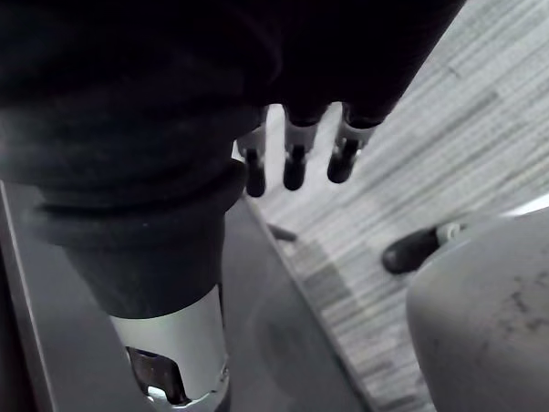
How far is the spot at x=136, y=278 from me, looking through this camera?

Around 6.0 cm.

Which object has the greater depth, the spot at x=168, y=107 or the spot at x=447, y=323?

The spot at x=447, y=323.

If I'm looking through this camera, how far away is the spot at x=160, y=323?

Around 6.6 cm.

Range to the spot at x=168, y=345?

Around 7.0 cm.

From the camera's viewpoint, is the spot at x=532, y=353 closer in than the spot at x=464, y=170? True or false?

True.

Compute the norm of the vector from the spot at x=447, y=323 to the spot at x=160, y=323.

Around 16.1 cm.

